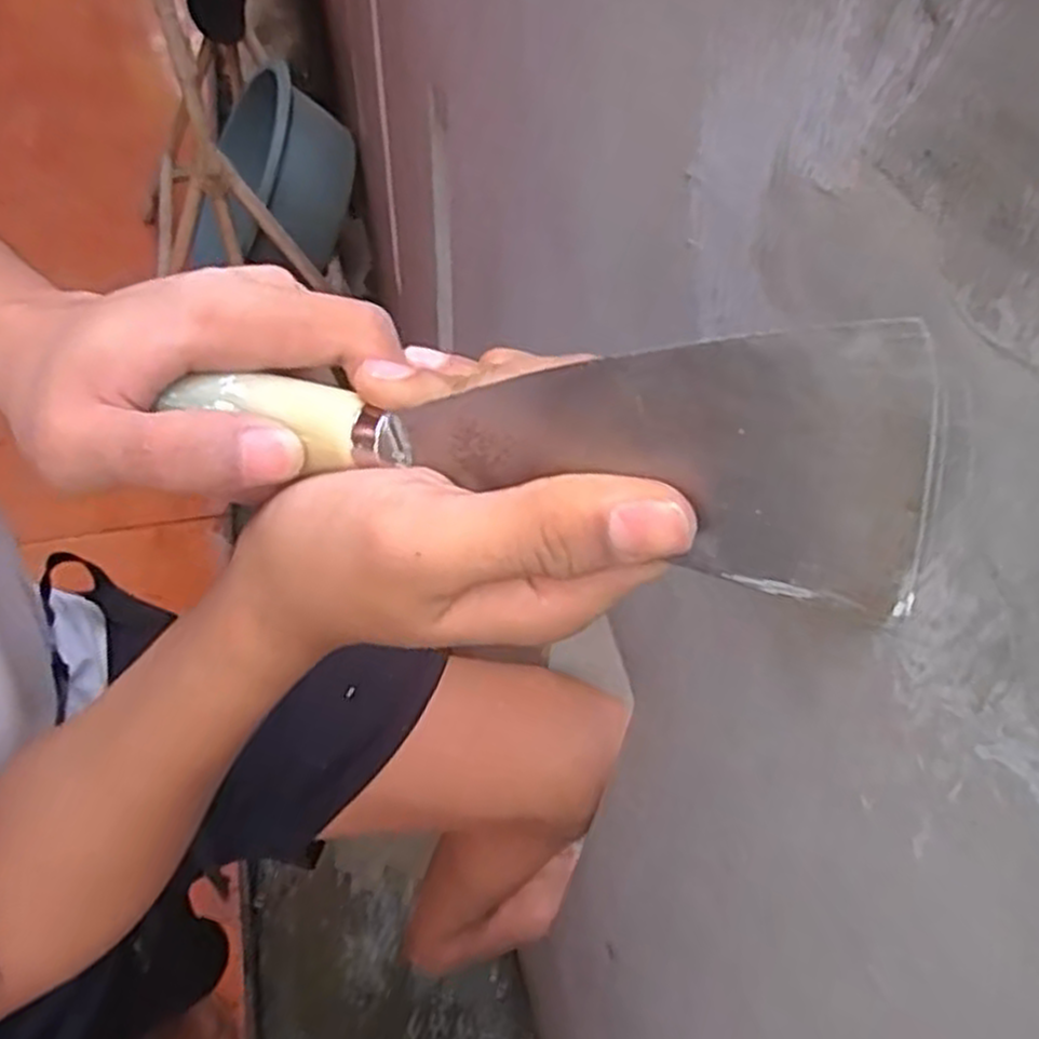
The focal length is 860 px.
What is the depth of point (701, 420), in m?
0.19
